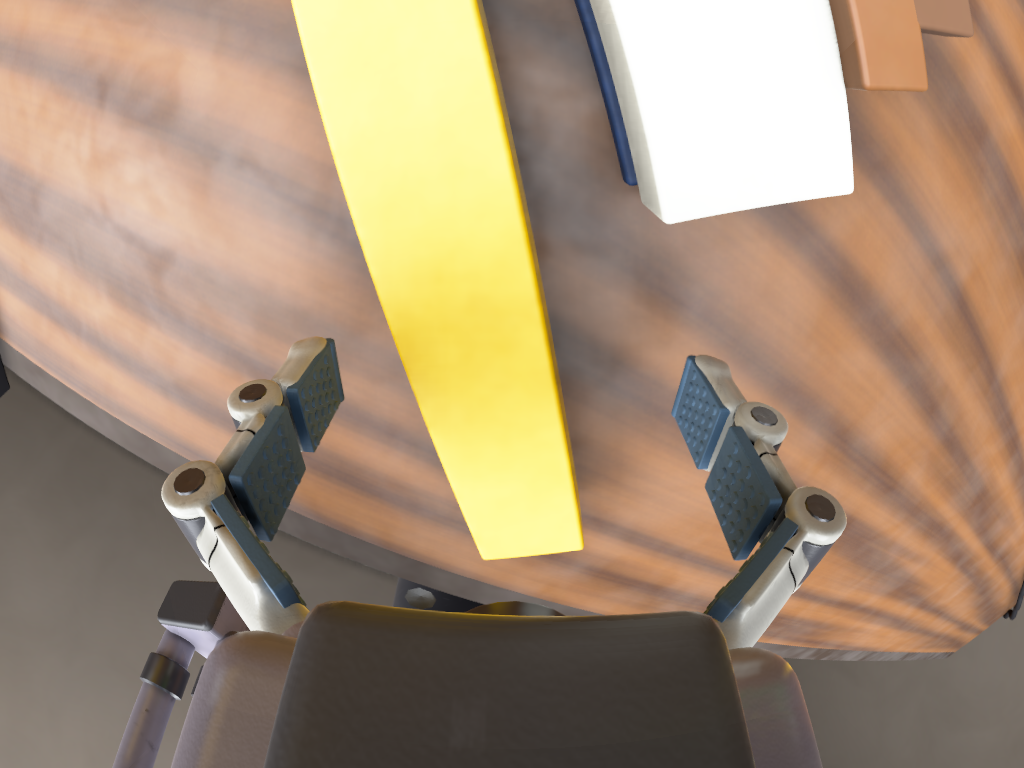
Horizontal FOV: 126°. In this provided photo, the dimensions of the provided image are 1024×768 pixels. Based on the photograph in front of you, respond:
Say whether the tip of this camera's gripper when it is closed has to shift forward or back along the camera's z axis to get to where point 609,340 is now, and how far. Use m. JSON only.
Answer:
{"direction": "forward", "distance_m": 0.030}

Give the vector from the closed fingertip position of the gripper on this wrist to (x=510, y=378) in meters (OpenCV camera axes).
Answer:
(0.000, 0.001, -0.001)

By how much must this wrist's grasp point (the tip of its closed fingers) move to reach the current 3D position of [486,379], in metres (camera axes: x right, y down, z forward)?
(-0.007, 0.001, 0.000)

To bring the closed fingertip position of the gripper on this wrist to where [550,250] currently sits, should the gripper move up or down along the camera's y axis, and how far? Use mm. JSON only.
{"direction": "up", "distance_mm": 42}

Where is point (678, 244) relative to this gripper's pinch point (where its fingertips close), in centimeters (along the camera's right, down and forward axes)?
(5.8, -4.5, 0.8)

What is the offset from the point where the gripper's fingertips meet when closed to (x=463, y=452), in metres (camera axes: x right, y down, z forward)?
(-0.016, 0.026, 0.017)

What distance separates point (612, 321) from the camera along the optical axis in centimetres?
16.5

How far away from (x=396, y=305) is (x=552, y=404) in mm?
56

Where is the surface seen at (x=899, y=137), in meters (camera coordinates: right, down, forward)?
(0.147, -0.093, 0.115)

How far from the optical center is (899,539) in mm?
253

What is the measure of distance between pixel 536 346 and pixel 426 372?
3.4cm

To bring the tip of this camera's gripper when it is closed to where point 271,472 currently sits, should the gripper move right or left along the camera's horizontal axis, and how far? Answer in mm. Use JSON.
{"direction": "left", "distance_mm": 55}

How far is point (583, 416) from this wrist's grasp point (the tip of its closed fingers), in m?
0.060

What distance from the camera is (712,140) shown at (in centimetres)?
9.4

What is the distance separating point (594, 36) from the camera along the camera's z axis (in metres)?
0.105

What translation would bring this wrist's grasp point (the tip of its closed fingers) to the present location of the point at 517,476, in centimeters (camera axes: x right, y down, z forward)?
(0.3, 3.6, 2.3)

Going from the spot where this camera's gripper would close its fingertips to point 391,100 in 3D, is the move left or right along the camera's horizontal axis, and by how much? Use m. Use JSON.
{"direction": "left", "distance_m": 0.029}

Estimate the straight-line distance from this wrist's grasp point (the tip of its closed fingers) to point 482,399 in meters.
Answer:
0.012

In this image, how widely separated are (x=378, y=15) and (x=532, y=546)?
191 millimetres

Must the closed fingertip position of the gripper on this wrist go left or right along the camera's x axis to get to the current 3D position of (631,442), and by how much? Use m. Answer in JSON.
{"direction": "right", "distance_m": 0.053}
